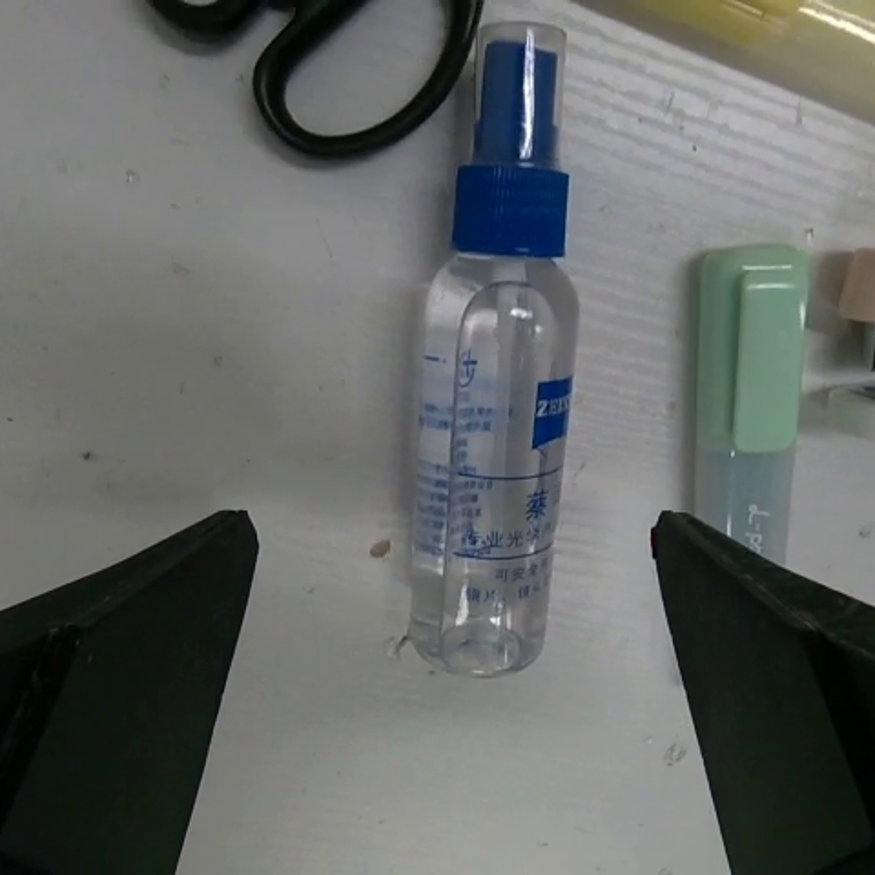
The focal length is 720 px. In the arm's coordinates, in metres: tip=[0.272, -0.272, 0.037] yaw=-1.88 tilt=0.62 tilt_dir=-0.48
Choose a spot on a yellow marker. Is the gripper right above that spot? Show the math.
Yellow marker: pixel (841, 62)
Spot straight below the gripper: (451, 519)
Gap right in the image ≈ 0.083 m
Gap up in the image ≈ 0.093 m
Image right, in the arm's axes = (cos(yaw), sin(yaw)) = (cos(-1.88), sin(-1.88)) = (-0.304, -0.953)
Image up, in the arm's axes = (-sin(yaw), cos(yaw)) = (0.953, -0.304)
Move = gap right * image right + gap up * image up = 0.083 * (-0.304, -0.953) + 0.093 * (0.953, -0.304) = (0.063, -0.107) m
New position = tip + move = (0.272, -0.272) + (0.063, -0.107) = (0.335, -0.379) m
Distance to move = sqrt(0.063^2 + (-0.107)^2) = 0.124 m
Lined up (within 0.02 m)? 0.124 >= 0.02, so no
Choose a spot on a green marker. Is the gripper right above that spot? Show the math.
Green marker: pixel (748, 411)
Spot straight below the gripper: (451, 519)
Gap right in the image ≈ 0.068 m
Gap up in the image ≈ 0.021 m
Image right, in the arm's axes = (cos(yaw), sin(yaw)) = (cos(-1.88), sin(-1.88)) = (-0.304, -0.953)
Image up, in the arm's axes = (-sin(yaw), cos(yaw)) = (0.953, -0.304)
Move = gap right * image right + gap up * image up = 0.068 * (-0.304, -0.953) + 0.021 * (0.953, -0.304) = (-0.001, -0.071) m
New position = tip + move = (0.272, -0.272) + (-0.001, -0.071) = (0.271, -0.343) m
Distance to move = sqrt((-0.001)^2 + (-0.071)^2) = 0.071 m
Lined up (within 0.02 m)? 0.071 >= 0.02, so no
